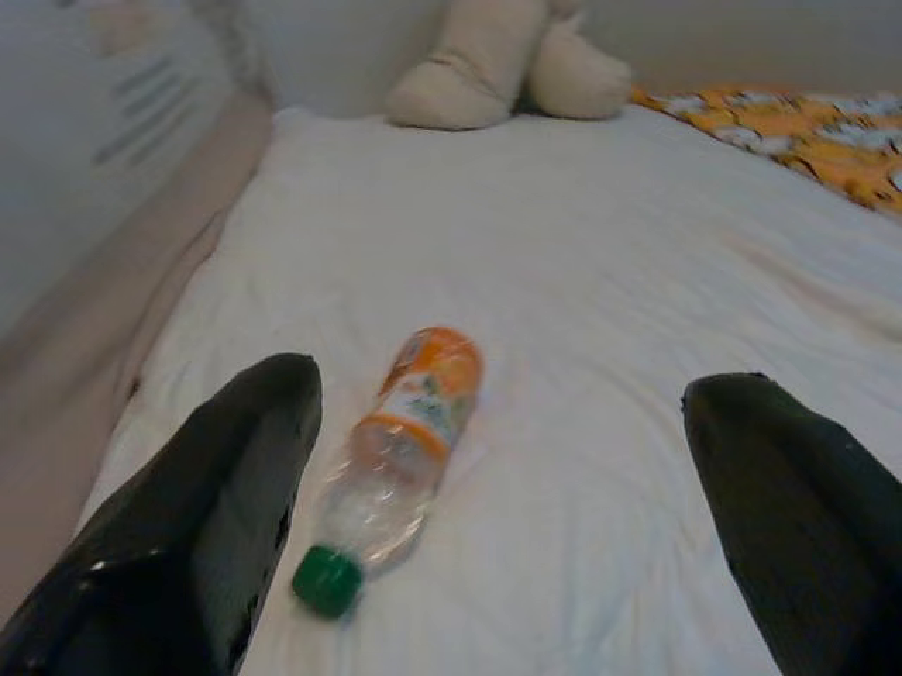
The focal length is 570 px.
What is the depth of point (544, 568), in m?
0.291
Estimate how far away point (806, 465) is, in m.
0.069
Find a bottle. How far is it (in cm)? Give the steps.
Position in the image: (398, 466)
Edge pixels: (342, 453), (435, 495)
Size in pixels = √((435 - 342)² + (495 - 453)²) = 102 px
Actual size ≈ 5.8 cm
Distance = focal length · actual size / size in pixels = 570 · 5.8 / 102 = 32.4 cm
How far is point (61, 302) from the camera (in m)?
0.398
